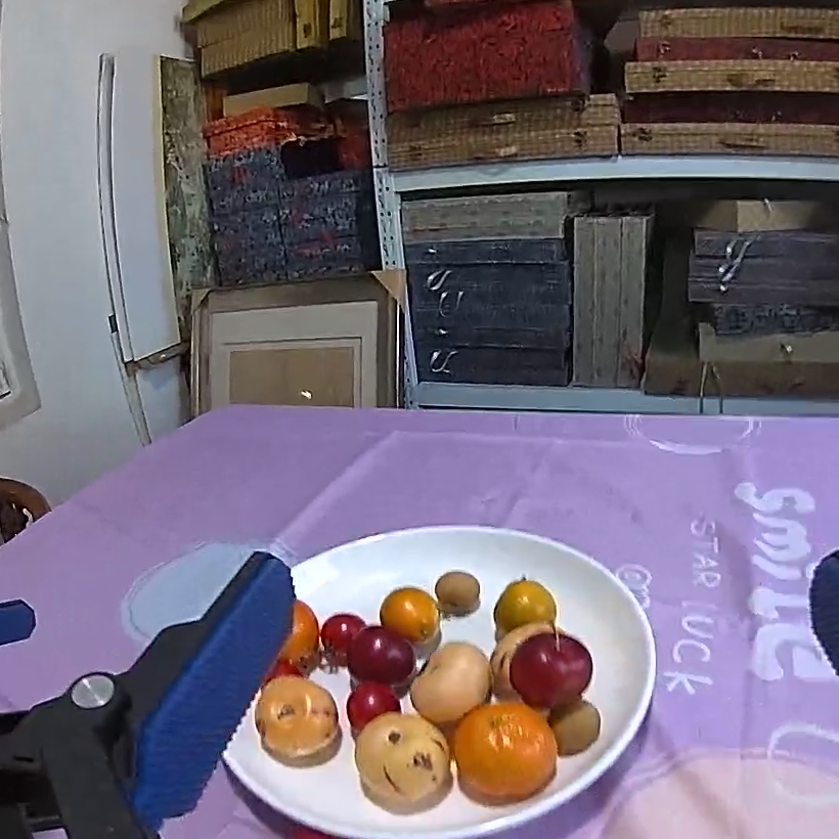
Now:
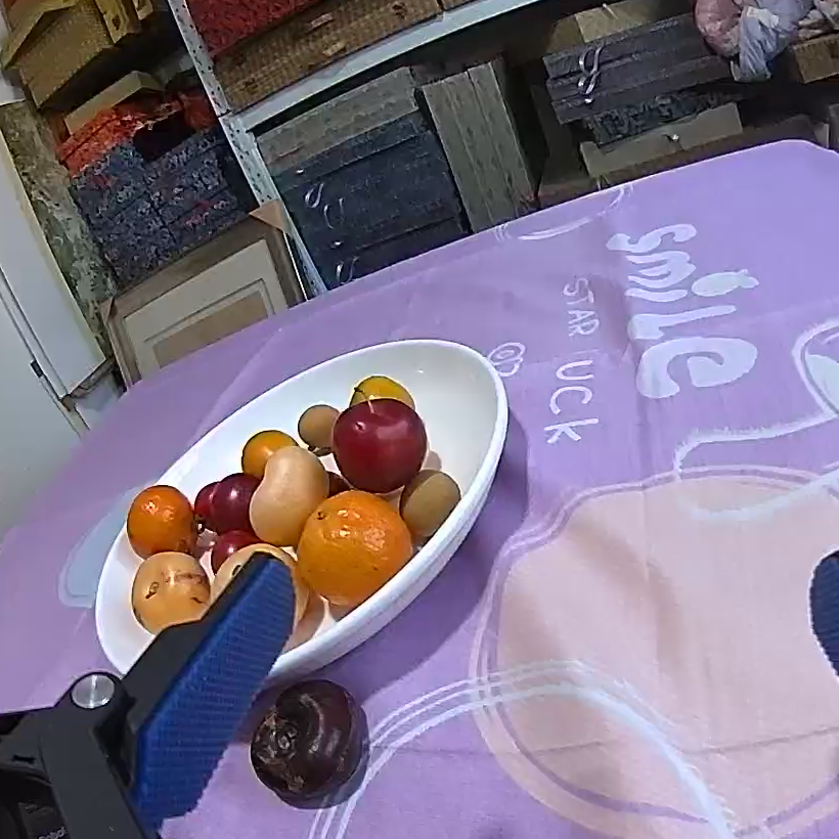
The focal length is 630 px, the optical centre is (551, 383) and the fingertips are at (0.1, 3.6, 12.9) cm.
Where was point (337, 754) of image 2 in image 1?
out of view
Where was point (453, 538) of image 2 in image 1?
[603, 774]
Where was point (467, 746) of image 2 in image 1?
out of view
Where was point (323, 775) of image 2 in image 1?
out of view
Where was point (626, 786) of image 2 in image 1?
out of view
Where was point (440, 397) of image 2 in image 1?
[586, 620]
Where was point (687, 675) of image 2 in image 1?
out of view
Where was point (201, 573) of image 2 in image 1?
[334, 710]
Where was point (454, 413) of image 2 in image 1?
[597, 638]
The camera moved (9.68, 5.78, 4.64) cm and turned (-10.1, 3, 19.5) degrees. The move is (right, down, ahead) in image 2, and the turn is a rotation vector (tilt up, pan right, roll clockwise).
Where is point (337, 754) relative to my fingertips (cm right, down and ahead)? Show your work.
Match in image 1: out of view, so can't triangulate
Depth by eye: about 17.6 cm
Right of the camera: about -7.2 cm
Down from the camera: about 12.5 cm
From the fingertips = (right, down, depth) - fingertips = (-7.2, 12.5, 17.6) - (0.1, 3.6, 12.9) = (-7.3, 8.9, 4.7) cm
Would the fingertips close on that exact spot? no
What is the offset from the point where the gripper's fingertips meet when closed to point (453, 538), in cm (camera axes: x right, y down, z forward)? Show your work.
Match in image 1: (603, 774)
Lens distortion: too large to triangulate
Depth by eye: about 22.9 cm
Right of the camera: about -3.6 cm
Down from the camera: about 5.8 cm
From the fingertips = (right, down, depth) - fingertips = (-3.6, 5.8, 22.9) - (0.1, 3.6, 12.9) = (-3.7, 2.2, 10.0) cm
Would the fingertips close on that exact spot? no
